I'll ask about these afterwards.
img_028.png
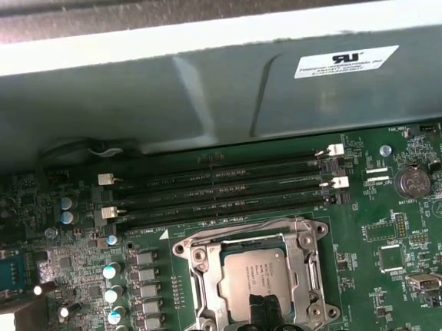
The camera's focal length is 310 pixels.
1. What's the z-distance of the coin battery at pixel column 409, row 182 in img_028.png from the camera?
approx. 201 mm
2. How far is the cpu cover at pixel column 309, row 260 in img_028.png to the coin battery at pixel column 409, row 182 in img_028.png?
approx. 85 mm
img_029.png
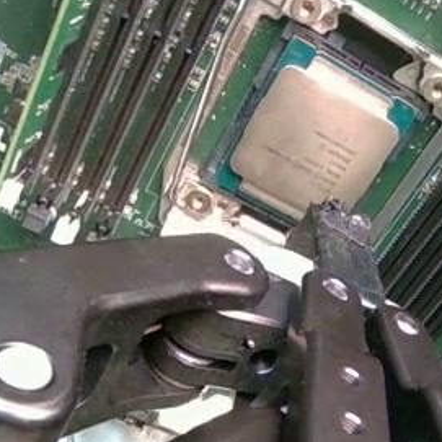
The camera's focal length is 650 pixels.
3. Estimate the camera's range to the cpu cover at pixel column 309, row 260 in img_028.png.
approx. 195 mm
